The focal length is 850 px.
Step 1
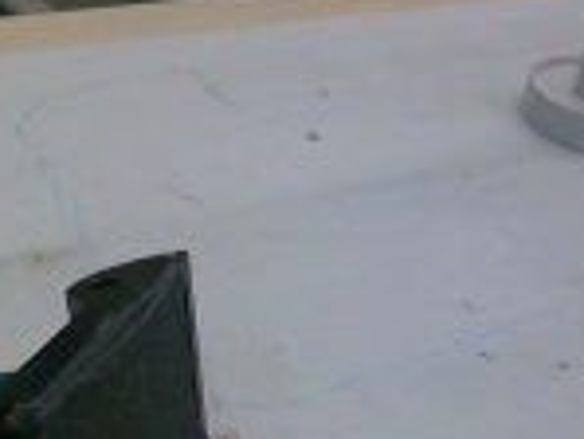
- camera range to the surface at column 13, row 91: 33 centimetres
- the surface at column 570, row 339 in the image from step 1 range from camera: 24 centimetres
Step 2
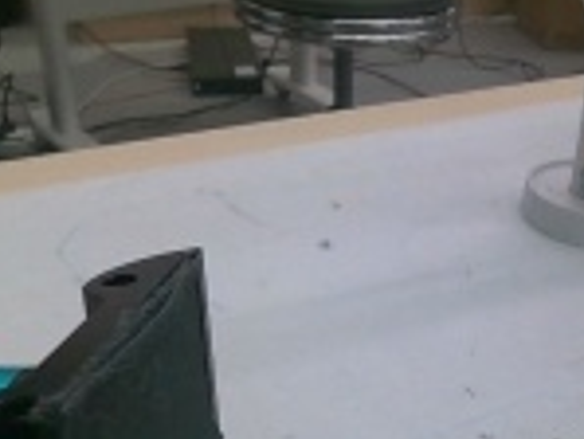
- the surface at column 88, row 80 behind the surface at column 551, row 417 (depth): 207 centimetres
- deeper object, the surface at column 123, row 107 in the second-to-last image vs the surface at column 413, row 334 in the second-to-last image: The surface at column 123, row 107 in the second-to-last image
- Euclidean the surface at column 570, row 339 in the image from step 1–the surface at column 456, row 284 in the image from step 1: 4 centimetres
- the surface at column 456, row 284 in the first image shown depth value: 26 centimetres
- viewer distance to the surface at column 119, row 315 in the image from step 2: 9 centimetres
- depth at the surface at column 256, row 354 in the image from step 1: 23 centimetres
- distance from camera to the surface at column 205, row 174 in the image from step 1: 30 centimetres
